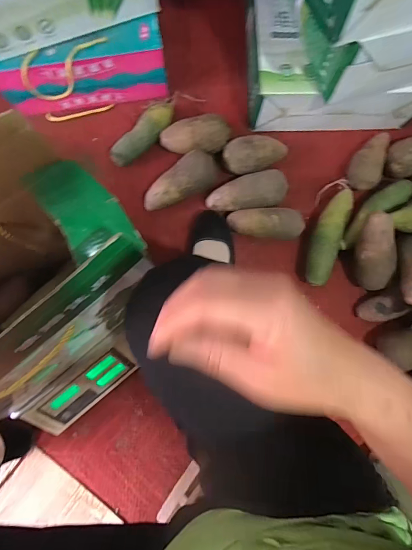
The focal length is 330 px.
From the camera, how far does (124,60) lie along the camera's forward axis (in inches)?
26.10

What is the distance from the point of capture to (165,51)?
0.742m

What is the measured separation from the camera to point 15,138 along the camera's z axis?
30.9cm

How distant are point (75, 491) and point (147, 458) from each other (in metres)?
0.154

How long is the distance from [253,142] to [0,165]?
0.504 meters

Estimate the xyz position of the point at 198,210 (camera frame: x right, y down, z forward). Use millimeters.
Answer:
(-16, -142, 732)

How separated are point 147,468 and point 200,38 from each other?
935 millimetres

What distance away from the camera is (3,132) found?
296 mm

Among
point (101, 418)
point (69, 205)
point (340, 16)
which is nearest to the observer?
point (69, 205)

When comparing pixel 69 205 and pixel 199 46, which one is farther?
pixel 199 46

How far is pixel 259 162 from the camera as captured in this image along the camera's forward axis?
2.320 ft

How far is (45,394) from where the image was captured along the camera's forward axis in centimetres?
60.1

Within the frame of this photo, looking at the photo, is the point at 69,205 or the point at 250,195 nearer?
the point at 69,205

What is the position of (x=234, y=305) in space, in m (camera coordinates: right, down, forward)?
(0.015, 0.016, 0.177)

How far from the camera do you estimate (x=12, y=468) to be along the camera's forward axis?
67.8 cm

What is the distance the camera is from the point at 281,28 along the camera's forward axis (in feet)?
2.156

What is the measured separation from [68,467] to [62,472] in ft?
0.049

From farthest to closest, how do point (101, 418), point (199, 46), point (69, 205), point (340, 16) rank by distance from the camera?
point (199, 46), point (101, 418), point (340, 16), point (69, 205)

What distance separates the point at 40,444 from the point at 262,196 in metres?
0.678

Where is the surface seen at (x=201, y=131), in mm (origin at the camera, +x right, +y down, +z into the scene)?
(-8, -302, 699)

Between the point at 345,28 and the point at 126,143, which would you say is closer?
the point at 345,28

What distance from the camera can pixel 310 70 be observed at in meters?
0.633

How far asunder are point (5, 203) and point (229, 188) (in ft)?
1.400
